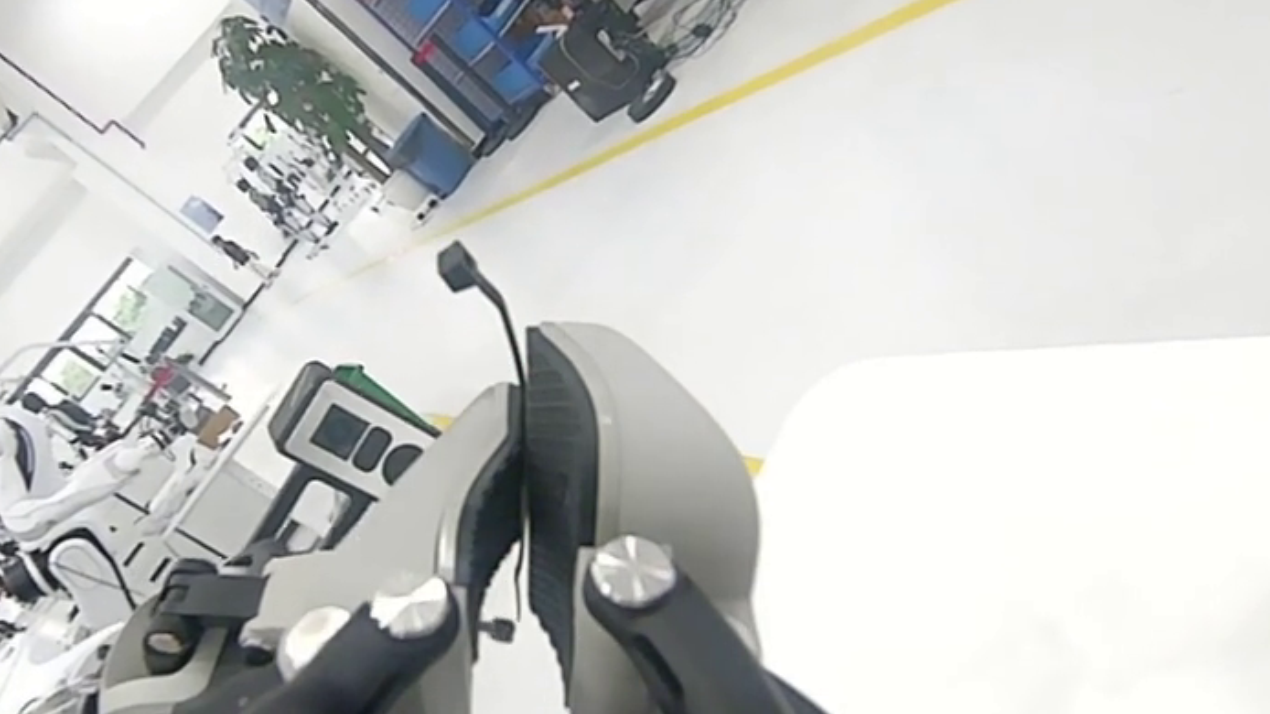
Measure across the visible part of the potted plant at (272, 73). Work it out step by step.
Actual span ≈ 120.0 cm
Opposite edges: (214, 39), (375, 133)
Span in the image = √((375 - 214)² + (133 - 39)²) = 186 px
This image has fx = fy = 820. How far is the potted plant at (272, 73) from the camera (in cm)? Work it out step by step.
Distance = focal length × actual span / span in the image = 820 × 120.0 / 186 = 529.0 cm
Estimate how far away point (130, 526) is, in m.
2.704
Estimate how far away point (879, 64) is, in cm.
221.3
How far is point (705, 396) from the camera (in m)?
1.893
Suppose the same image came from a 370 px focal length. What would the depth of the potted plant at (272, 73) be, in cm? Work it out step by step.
Distance = focal length × actual span / span in the image = 370 × 120.0 / 186 = 238.7 cm
